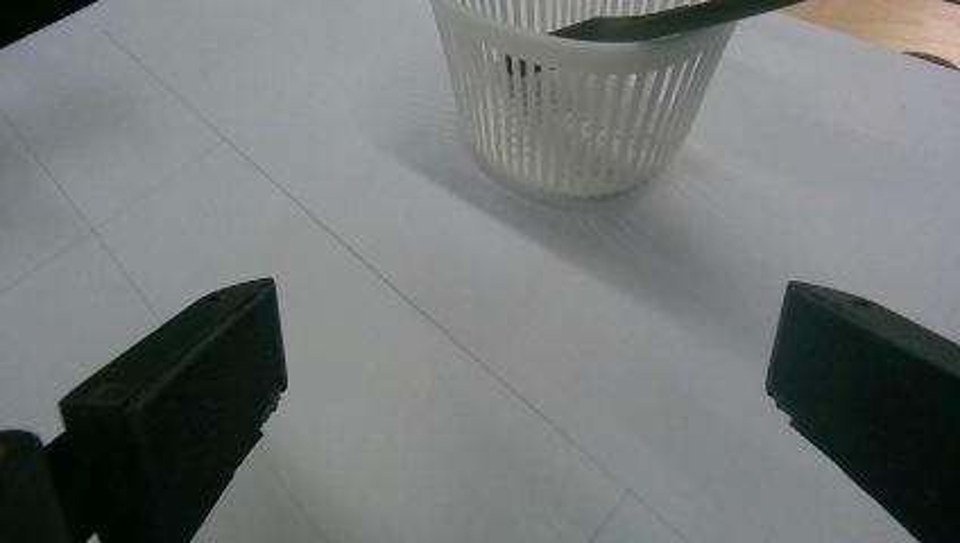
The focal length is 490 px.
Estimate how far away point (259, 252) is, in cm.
26.5
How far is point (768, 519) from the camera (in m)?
0.177
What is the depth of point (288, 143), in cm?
30.7
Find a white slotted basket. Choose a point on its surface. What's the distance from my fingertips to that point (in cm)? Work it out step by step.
Where the fingertips would meet: at (518, 299), depth: about 11.2 cm
White slotted basket: at (578, 107), depth: about 20.0 cm
Forward = object depth - fingertip depth = 20.0 - 11.2 = 8.8 cm
Right of the fingertips: about 3.2 cm
Down from the fingertips: about -7.3 cm
Distance = sqrt(forward^2 + right^2 + down^2) = sqrt(8.8^2 + 3.2^2 + (-7.3)^2) = 11.9 cm
